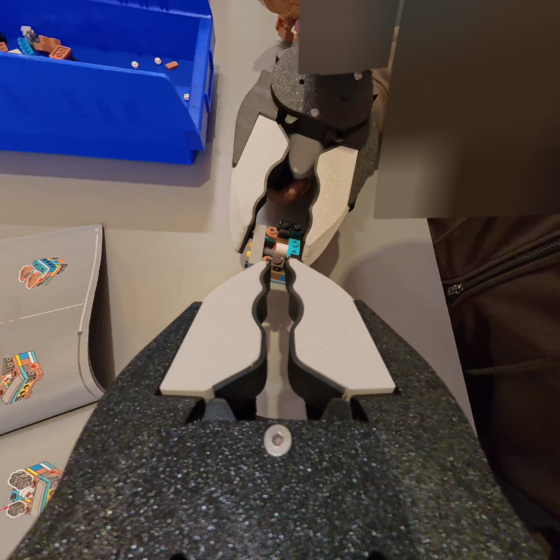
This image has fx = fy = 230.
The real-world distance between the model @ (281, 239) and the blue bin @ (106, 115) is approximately 21.0 cm.
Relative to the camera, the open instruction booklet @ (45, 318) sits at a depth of 18.4 cm.
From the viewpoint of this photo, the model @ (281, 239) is 16.2 cm away.
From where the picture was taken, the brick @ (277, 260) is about 15.1 cm away.
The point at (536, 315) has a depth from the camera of 18.6 cm.
